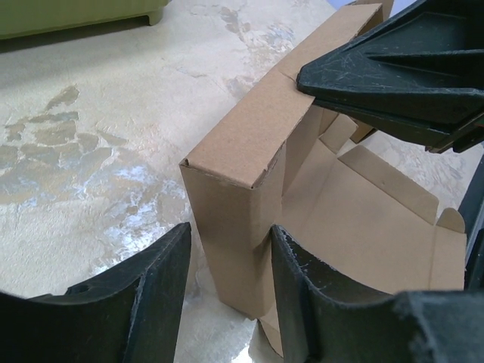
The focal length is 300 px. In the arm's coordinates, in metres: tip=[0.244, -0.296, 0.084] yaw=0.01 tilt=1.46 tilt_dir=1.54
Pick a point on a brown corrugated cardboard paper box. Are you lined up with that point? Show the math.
Brown corrugated cardboard paper box: pixel (268, 168)
Spot straight below the gripper: (230, 232)
Offset right in the image ≈ -0.001 m
Offset up in the image ≈ 0.005 m
Image right, in the arm's axes = (cos(yaw), sin(yaw)) = (cos(0.01), sin(0.01)) = (1.000, 0.010)
Image up, in the arm's axes = (-sin(yaw), cos(yaw)) = (-0.010, 1.000)
Move = offset right × image right + offset up × image up = -0.001 × (1.000, 0.010) + 0.005 × (-0.010, 1.000) = (-0.001, 0.005) m
Goal = tip + move = (0.244, -0.296) + (-0.001, 0.005) = (0.243, -0.291) m
Length of the move = √((-0.001)² + 0.005²) = 0.005 m
Lined up (within 0.02 m)? 0.005 < 0.02, so yes
